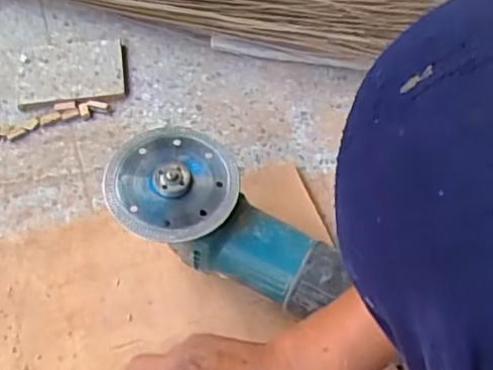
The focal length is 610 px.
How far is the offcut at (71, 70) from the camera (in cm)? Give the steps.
Edges: (15, 80), (125, 66)
Physical size ≈ 11.9 cm
Apparent size = √((125 - 15)² + (80 - 66)²) = 111 px
Depth = focal length × physical size / apparent size = 610 × 11.9 / 111 = 65.4 cm
